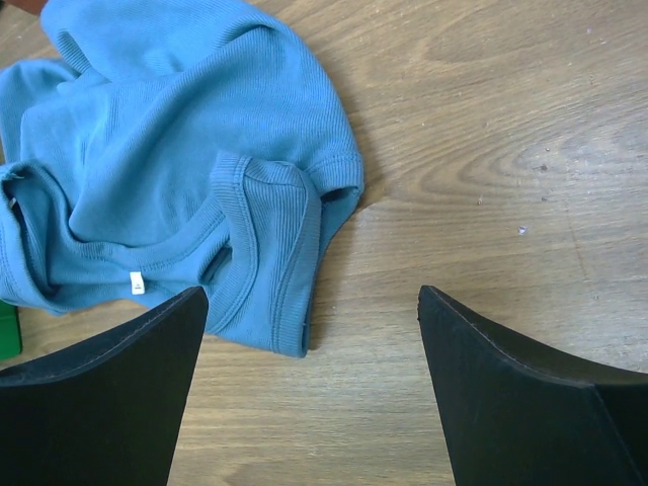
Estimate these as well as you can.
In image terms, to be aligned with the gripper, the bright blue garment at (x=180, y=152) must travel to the right.
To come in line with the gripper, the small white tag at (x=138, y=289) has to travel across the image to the right.
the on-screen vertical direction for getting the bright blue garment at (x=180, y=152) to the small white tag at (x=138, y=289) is down
